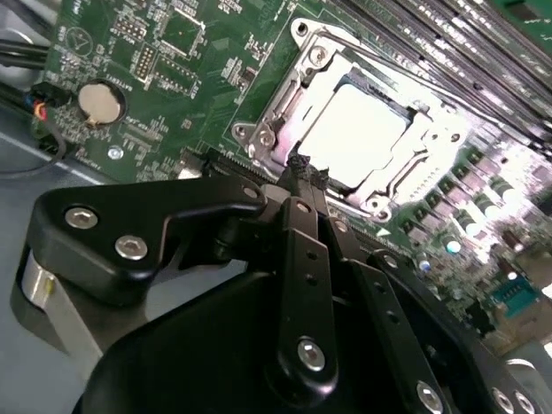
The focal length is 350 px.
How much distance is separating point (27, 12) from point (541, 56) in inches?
9.46

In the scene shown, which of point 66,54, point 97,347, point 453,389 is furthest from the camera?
point 66,54

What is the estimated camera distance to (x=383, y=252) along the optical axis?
124 mm

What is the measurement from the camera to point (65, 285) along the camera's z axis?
0.069m

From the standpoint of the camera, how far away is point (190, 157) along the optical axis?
0.173 metres

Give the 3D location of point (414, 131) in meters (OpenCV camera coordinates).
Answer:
(0.067, -0.037, 0.171)

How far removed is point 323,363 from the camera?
6.2 cm

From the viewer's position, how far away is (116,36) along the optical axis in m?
0.159

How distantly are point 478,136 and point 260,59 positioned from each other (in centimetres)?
11.6

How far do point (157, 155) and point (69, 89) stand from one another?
5.2 centimetres

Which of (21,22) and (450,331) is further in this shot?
(21,22)

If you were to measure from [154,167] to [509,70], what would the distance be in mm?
181

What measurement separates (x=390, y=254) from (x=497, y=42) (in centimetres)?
11.0

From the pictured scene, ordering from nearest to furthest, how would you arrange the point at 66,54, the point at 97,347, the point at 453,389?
the point at 97,347 < the point at 453,389 < the point at 66,54

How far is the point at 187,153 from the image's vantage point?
0.179 metres

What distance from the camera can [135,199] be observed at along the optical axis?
8.5 cm

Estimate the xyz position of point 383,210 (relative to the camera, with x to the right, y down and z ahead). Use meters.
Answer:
(0.061, 0.002, 0.201)

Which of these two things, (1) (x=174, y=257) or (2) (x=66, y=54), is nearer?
(1) (x=174, y=257)

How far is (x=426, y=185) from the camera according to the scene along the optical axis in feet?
0.631

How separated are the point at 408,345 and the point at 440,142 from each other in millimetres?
130

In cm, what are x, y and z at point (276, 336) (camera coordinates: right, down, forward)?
(0.0, 2.4, 6.4)

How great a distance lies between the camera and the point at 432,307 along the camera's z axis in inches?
4.04

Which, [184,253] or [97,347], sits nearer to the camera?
[97,347]
